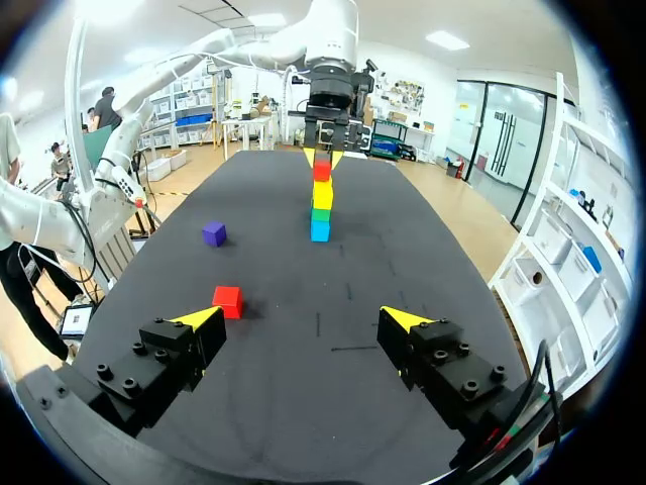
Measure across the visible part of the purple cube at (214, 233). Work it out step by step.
Physical size ≈ 4.4 cm
Edge pixels: (214, 221), (214, 247)
Apparent size = 247 - 221 = 26 px
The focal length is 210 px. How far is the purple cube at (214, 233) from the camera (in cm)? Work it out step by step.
Distance = focal length * physical size / apparent size = 210 * 4.4 / 26 = 35.5 cm
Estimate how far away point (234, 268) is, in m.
0.314
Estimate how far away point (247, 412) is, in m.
0.152
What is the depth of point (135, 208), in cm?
52.3
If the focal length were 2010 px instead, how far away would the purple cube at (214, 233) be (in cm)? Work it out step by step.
Distance = focal length * physical size / apparent size = 2010 * 4.4 / 26 = 340.2 cm
